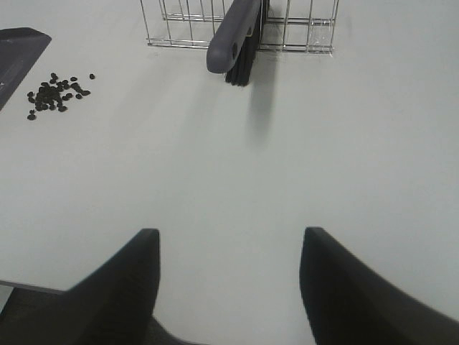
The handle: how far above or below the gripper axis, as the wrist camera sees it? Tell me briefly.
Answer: About 2.8 inches up.
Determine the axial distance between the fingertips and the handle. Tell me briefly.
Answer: 12.3 inches along the approach axis.
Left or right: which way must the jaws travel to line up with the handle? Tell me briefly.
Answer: Right, as far as I can tell.
